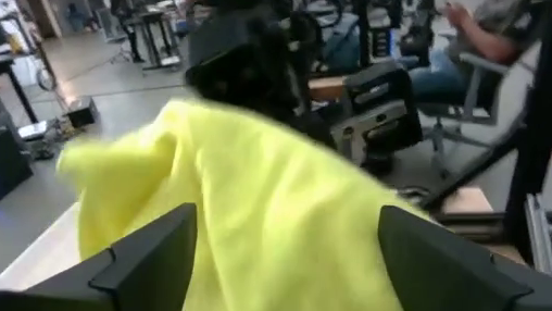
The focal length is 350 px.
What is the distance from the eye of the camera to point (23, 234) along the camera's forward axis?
8.768 ft

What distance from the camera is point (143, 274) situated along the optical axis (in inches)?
2.60

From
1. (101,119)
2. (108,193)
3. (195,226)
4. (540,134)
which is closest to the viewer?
(195,226)

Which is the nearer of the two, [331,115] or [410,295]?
[410,295]

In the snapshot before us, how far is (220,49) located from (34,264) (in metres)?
0.487

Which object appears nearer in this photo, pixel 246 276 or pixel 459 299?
pixel 459 299

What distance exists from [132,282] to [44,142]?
4665 millimetres

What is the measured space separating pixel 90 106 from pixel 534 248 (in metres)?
4.676

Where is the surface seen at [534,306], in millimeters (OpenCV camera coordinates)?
(40, 23, 55)

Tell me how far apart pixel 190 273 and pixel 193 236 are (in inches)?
0.41

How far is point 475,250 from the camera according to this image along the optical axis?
2.96 inches

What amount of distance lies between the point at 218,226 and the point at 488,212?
740mm

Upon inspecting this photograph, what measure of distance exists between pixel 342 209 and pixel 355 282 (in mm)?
21

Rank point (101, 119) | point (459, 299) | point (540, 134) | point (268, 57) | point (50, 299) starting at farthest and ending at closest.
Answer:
point (101, 119) → point (540, 134) → point (268, 57) → point (459, 299) → point (50, 299)

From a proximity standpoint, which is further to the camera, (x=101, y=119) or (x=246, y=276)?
(x=101, y=119)

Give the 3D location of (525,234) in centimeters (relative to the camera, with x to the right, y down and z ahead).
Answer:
(43.4, 13.8, 62.6)

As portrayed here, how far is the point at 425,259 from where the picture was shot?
0.082 metres

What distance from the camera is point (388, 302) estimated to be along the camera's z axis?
0.093 metres

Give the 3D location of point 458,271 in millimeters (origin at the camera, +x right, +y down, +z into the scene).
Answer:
(36, 23, 71)

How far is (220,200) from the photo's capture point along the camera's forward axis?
11.8cm

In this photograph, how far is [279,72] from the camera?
230 millimetres

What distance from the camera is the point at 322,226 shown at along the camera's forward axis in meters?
0.104

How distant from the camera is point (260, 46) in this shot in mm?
213
